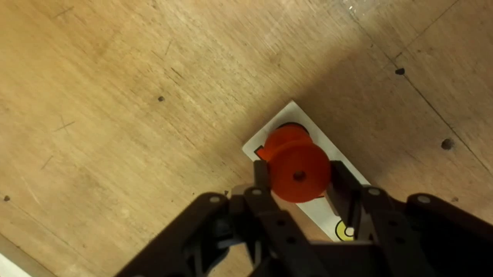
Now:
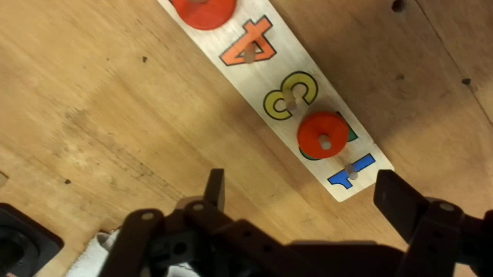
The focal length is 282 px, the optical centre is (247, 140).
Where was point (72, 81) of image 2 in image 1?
[160, 212]
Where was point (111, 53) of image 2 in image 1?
[198, 189]
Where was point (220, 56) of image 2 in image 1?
hidden
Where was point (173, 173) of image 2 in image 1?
out of view
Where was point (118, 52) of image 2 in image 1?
[204, 188]
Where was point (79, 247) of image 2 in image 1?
out of view
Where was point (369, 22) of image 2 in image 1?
[423, 158]
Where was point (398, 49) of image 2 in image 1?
[451, 178]
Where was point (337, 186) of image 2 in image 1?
out of view
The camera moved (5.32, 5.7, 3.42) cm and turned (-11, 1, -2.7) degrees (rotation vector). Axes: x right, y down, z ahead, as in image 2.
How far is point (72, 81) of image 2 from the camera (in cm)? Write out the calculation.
Match in image 1: (160, 212)
Lens distortion: small
With the camera's turn undone = (160, 212) rotated by (11, -1, 2.7) degrees = (155, 152)
Shift in x = 155 - 72 = 83 px
Pixels from centre = 155 - 247 = -92 px
Depth = (focal length * move right - pixels from centre * move ahead) / shift = (282 * 5.32 - (-92) * 3.42) / 83 = (1500.24 - (-314.64)) / 83 = 1814.88 / 83 = 21.9 cm
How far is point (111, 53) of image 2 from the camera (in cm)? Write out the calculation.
Match in image 1: (198, 189)
Lens distortion: small
With the camera's turn undone = (198, 189) rotated by (11, -1, 2.7) degrees = (193, 132)
Shift in x = 193 - 111 = 82 px
Pixels from centre = 193 - 247 = -54 px
Depth = (focal length * move right - pixels from centre * move ahead) / shift = (282 * 5.32 - (-54) * 3.42) / 82 = (1500.24 - (-184.68)) / 82 = 1684.92 / 82 = 20.5 cm
